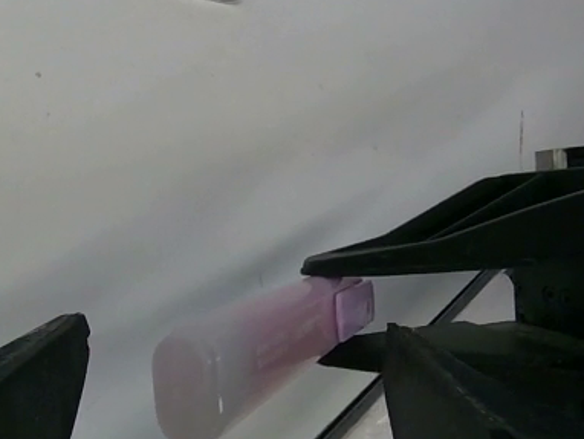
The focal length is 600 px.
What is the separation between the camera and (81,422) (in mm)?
310

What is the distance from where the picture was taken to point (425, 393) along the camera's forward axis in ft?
0.360

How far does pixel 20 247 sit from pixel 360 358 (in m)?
0.210

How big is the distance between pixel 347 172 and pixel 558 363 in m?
0.298

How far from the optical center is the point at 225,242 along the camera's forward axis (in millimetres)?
380

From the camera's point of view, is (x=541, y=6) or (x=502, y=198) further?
(x=541, y=6)

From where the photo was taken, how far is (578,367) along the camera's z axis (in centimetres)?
15.7

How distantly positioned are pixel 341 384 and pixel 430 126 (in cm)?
22.7

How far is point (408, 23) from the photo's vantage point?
51.5 cm

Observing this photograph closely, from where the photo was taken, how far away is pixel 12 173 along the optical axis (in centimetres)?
31.5

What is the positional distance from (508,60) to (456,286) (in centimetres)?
23.3

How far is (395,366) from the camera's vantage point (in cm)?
13.3

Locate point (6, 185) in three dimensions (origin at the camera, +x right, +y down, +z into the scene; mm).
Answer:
(-152, -18, 312)

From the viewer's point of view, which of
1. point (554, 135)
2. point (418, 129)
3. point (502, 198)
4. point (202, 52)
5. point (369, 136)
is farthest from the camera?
point (554, 135)

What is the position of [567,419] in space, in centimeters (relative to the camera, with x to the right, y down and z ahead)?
(4.0, 2.9, 8.6)

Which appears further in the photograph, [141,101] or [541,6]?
[541,6]

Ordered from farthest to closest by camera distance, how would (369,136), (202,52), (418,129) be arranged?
(418,129) > (369,136) > (202,52)

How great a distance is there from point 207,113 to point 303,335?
25.1 centimetres

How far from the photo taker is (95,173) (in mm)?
341

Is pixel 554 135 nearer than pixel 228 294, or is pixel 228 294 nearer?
pixel 228 294

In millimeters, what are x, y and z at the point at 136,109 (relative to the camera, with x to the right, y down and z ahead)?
(-94, -66, 363)

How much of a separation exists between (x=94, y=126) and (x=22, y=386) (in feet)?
0.863

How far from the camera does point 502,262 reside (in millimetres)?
162
